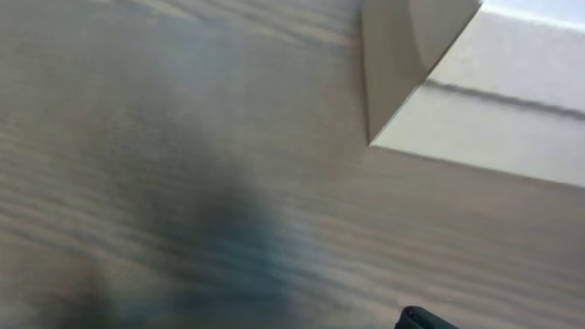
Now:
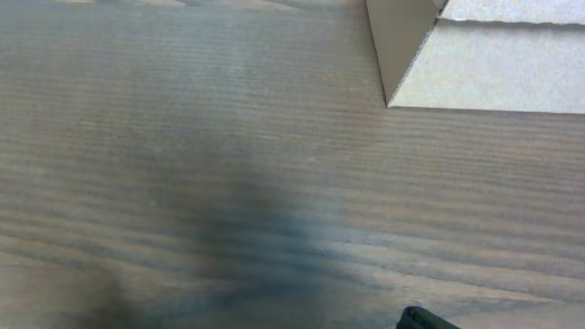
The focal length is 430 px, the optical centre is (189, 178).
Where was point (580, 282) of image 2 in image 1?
[508, 324]
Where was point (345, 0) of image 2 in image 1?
[345, 41]
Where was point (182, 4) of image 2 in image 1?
[195, 19]
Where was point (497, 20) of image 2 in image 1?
[474, 89]
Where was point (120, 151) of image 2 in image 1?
[122, 151]
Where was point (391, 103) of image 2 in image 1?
[373, 143]
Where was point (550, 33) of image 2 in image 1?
[514, 107]
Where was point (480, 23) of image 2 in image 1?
[459, 88]
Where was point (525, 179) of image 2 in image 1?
[477, 228]
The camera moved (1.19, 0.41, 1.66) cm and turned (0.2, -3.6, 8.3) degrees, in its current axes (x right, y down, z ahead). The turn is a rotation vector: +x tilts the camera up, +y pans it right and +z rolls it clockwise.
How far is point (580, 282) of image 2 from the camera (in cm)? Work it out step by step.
Same point in image 1: (508, 324)
Lens distortion: small
Corrected for the turn = (508, 324) rotated by (-0.2, 3.6, -8.3) degrees = (572, 281)
Parallax in x = 572 - 580 = -8 px, too small to triangulate
Depth by eye ~ 18.1 cm
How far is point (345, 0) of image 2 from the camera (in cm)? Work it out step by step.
Same point in image 1: (345, 41)
Lens distortion: small
Corrected for the turn = (345, 41) rotated by (-0.2, 3.6, -8.3) degrees = (354, 16)
Parallax in y = 16 - 0 = 16 px
Pixels from centre = 16 - 178 = -162 px
Depth = (focal length * move down - pixels from centre * move ahead) / parallax = (430 * 0.41 - (-162) * 1.66) / 16 = (176.3 - (-268.92)) / 16 = 445.22 / 16 = 27.8 cm
